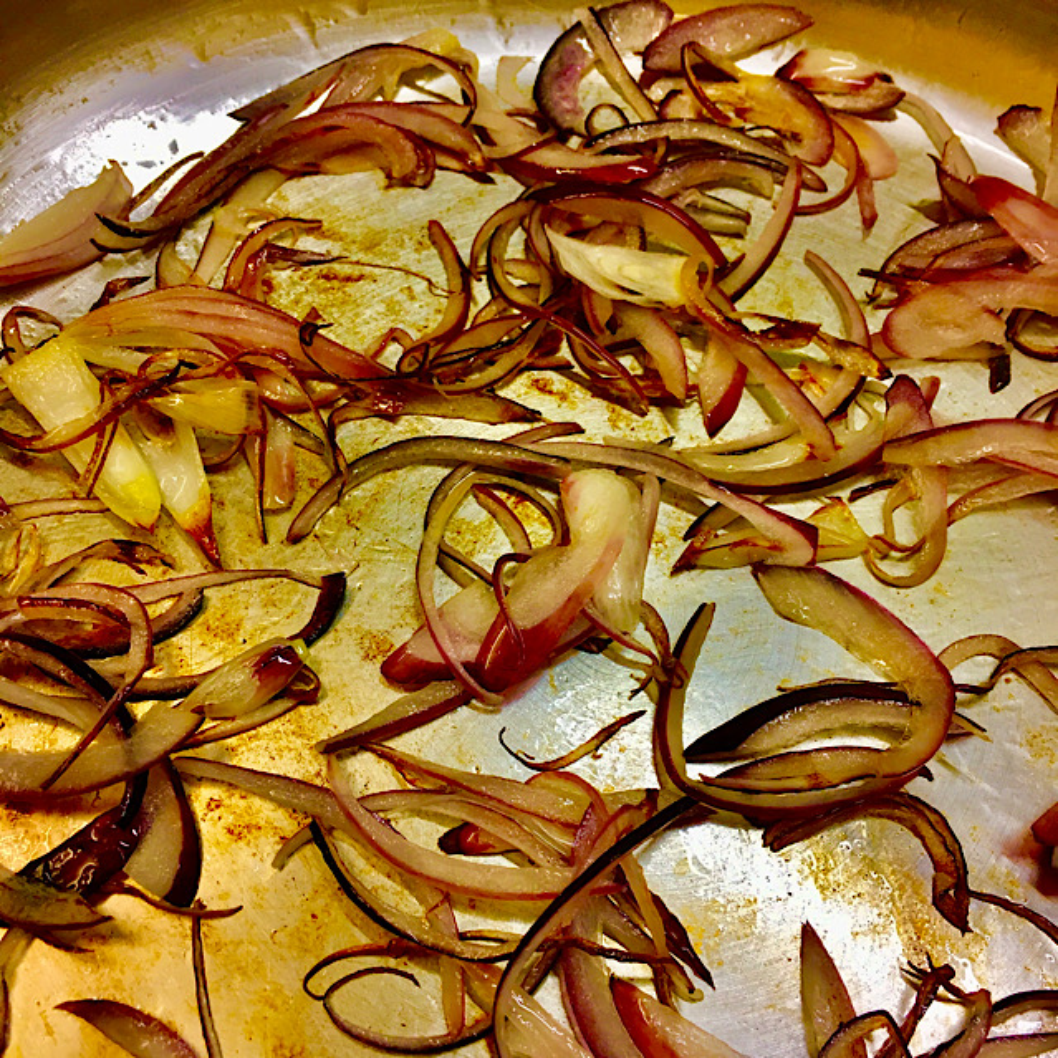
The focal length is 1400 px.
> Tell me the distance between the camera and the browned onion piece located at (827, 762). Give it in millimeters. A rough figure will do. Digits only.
248
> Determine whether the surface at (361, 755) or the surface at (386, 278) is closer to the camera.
surface at (361, 755)
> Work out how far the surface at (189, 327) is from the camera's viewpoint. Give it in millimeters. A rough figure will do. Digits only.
272
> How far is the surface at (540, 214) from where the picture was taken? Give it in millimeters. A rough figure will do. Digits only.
288
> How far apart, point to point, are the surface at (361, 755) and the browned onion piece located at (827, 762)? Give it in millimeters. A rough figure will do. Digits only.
83
